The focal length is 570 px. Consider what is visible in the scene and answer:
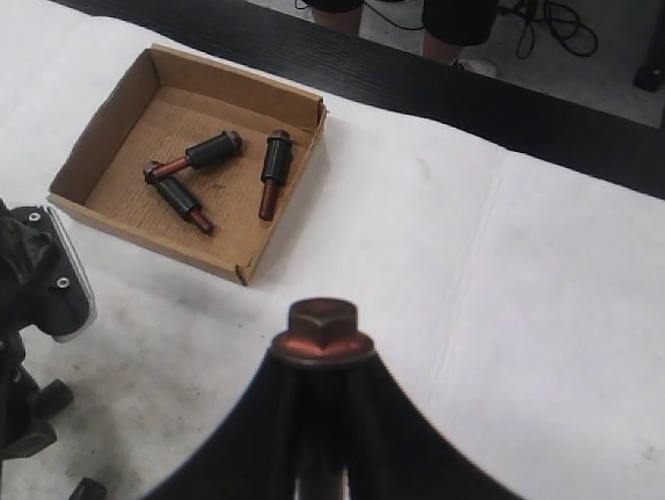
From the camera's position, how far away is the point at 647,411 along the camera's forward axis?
388 millimetres

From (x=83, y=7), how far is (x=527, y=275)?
0.457m

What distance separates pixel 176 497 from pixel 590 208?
0.438 meters

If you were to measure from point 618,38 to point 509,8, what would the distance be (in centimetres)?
26.7

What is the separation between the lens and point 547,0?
141.4 centimetres

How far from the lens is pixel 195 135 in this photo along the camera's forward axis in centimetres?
46.5

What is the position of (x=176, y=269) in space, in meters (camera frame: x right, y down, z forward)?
(-0.117, 0.015, 0.423)

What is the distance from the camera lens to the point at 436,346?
1.323ft

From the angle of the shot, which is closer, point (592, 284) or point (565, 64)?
point (592, 284)

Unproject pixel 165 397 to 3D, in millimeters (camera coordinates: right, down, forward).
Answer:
(-114, 100, 388)

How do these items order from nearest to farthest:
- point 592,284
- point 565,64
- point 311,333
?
1. point 311,333
2. point 592,284
3. point 565,64

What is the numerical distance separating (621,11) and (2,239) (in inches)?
61.38

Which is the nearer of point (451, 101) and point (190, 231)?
point (190, 231)

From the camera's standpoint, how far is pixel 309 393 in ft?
0.339

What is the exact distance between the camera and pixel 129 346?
0.401m

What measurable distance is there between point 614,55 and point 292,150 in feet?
3.934

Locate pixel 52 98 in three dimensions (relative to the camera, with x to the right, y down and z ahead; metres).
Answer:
(-0.239, -0.130, 0.479)

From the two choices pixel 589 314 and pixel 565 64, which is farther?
pixel 565 64

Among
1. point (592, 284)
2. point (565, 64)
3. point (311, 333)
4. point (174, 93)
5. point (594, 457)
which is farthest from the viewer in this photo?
point (565, 64)

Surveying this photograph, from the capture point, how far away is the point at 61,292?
0.864 ft

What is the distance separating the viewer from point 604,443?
1.247 feet

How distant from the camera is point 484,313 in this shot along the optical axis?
0.412 meters

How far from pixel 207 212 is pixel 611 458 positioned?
1.072 feet
